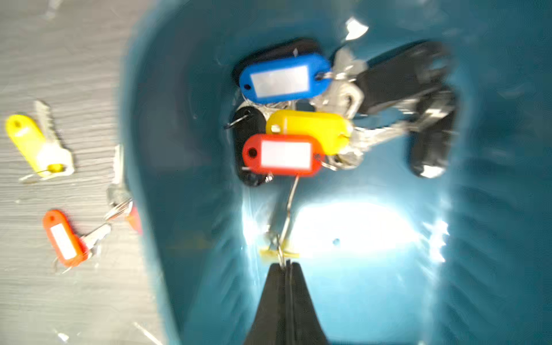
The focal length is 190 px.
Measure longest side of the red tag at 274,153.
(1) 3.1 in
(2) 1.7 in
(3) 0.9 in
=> 2
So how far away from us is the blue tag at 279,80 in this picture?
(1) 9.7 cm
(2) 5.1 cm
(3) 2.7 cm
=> 1
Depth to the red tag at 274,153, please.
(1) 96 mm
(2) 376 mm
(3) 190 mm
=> 1
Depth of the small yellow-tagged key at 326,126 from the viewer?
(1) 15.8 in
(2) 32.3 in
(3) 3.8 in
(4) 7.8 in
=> 3
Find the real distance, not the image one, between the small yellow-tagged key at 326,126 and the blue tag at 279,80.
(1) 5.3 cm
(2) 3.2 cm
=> 2
